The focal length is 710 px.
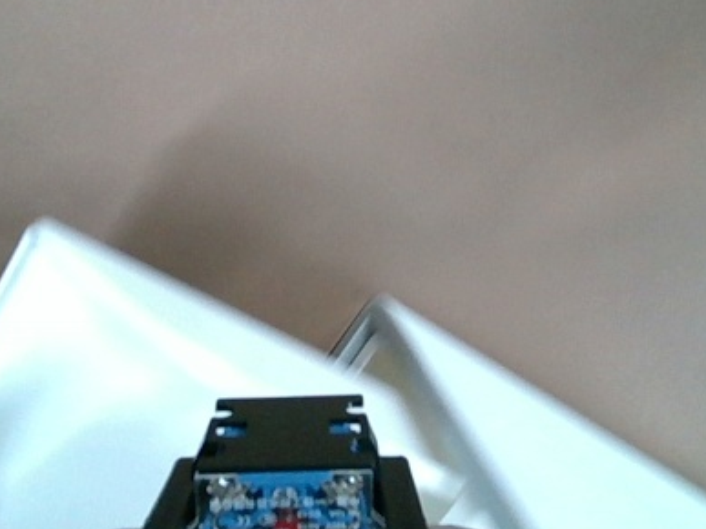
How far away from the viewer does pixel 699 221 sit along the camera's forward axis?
399mm

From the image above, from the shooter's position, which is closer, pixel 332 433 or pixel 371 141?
pixel 332 433

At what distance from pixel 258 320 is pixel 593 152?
19.6 centimetres

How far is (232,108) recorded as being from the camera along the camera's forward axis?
1.070 feet

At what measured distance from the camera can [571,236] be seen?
0.385 meters

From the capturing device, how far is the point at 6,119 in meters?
0.309

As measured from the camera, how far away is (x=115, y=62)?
309 millimetres

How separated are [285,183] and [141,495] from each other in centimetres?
15.4

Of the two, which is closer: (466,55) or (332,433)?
(332,433)

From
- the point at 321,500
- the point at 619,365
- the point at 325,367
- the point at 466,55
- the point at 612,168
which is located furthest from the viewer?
the point at 619,365

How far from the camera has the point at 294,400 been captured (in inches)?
6.31

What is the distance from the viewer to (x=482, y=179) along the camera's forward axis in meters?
0.363

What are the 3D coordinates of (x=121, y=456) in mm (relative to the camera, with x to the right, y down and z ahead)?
(-90, 75, 275)

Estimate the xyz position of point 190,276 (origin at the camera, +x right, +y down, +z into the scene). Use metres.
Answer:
(-0.081, 0.006, 0.351)

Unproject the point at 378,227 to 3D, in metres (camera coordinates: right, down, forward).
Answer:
(0.013, -0.019, 0.361)

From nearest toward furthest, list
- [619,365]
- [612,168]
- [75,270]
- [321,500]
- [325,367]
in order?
[321,500], [75,270], [325,367], [612,168], [619,365]

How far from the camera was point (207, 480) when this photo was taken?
131 mm

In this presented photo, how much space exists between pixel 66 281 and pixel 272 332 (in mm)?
142

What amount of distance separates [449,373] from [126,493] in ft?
0.475

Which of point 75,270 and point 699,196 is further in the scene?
point 699,196

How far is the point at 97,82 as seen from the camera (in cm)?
31.1

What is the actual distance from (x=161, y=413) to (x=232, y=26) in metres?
0.171
